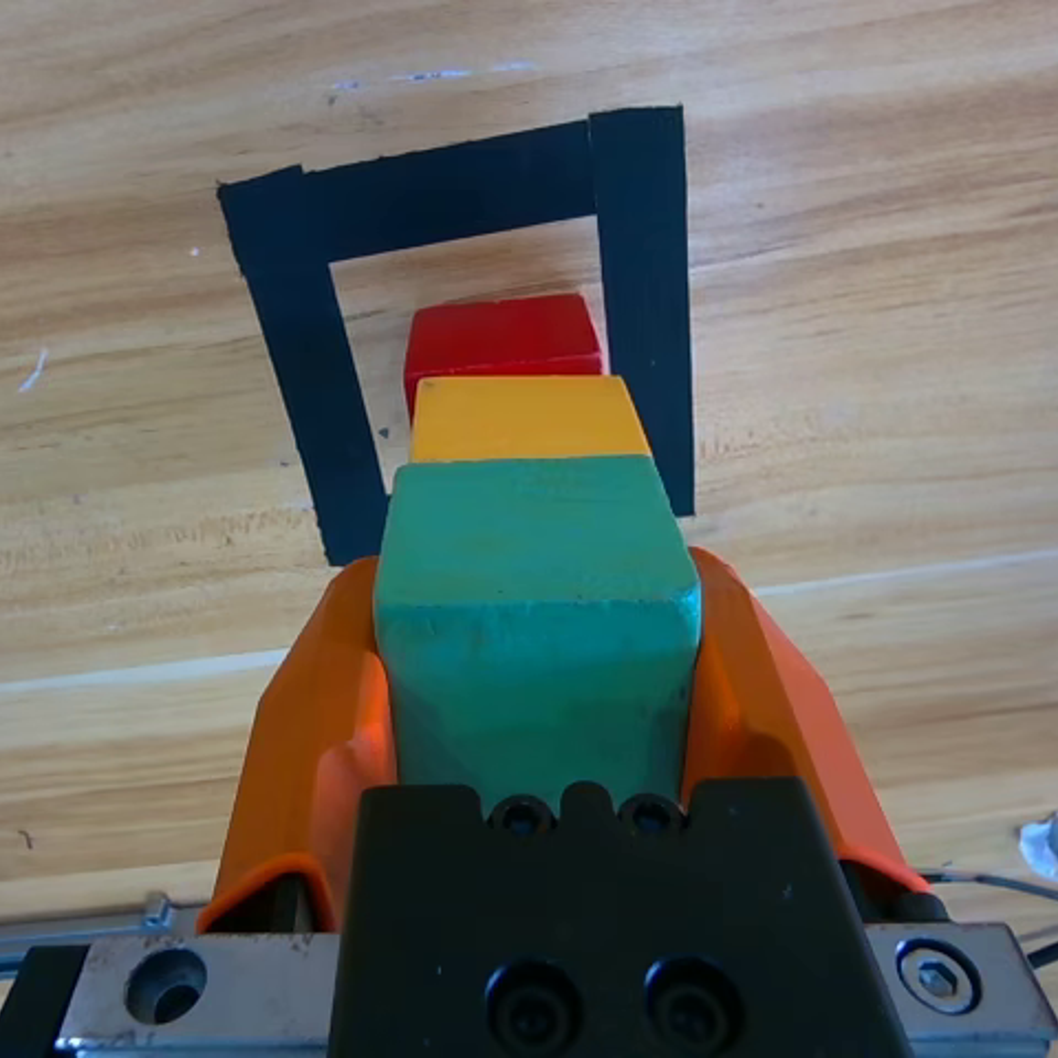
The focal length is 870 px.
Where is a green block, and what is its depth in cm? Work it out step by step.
Location: (536, 596)
Endpoints: (378, 639), (700, 627)
Apparent size = √((700 - 378)² + (639 - 627)²) = 322 px
Actual size ≈ 4.1 cm
Depth = focal length · actual size / apparent size = 870 · 4.1 / 322 = 11.1 cm
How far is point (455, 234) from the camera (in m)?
0.197
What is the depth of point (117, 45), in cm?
17.7
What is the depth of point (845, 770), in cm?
9.3
